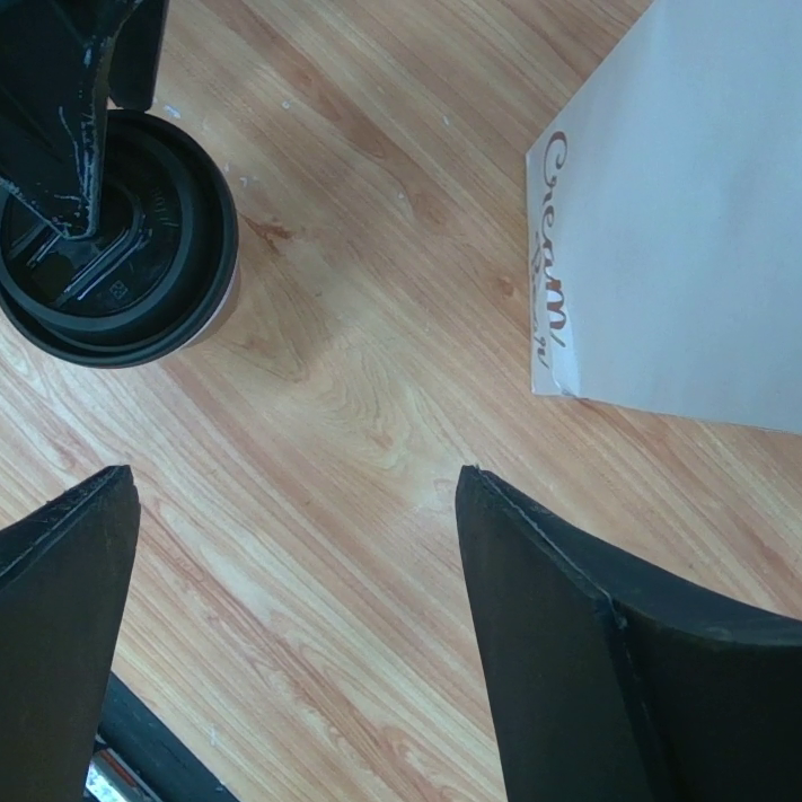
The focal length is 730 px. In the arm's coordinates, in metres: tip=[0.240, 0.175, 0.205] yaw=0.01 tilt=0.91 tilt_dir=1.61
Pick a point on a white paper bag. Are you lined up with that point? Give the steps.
White paper bag: at (781, 159)
Going straight down, the gripper lands at: (315, 450)
Offset right in the picture ≈ 0.096 m
Offset up in the picture ≈ 0.063 m
Picture right, in the arm's axes = (cos(yaw), sin(yaw)) = (cos(0.01), sin(0.01)) = (1.000, 0.010)
Picture up, in the arm's axes = (-sin(yaw), cos(yaw)) = (-0.010, 1.000)
Move = offset right · picture right + offset up · picture up = 0.096 · (1.000, 0.010) + 0.063 · (-0.010, 1.000) = (0.095, 0.064) m
New position = tip + move = (0.240, 0.175) + (0.095, 0.064) = (0.335, 0.239) m
Length of the move = √(0.095² + 0.064²) = 0.115 m
Lined up (within 0.02 m)? 0.115 ≥ 0.02, so no
